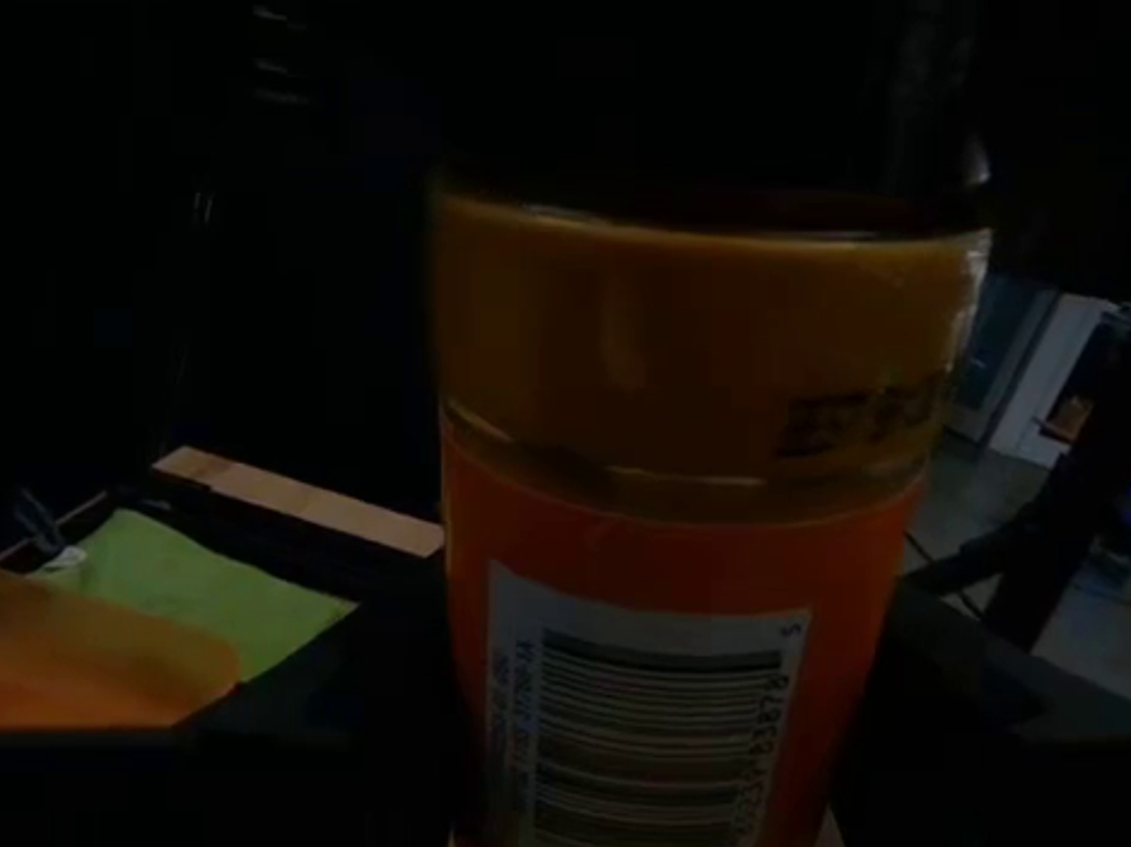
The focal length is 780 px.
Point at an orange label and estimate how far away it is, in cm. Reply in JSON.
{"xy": [666, 640], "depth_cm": 6.6}
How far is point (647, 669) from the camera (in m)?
0.067
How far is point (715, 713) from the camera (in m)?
0.068
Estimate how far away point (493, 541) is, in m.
0.069
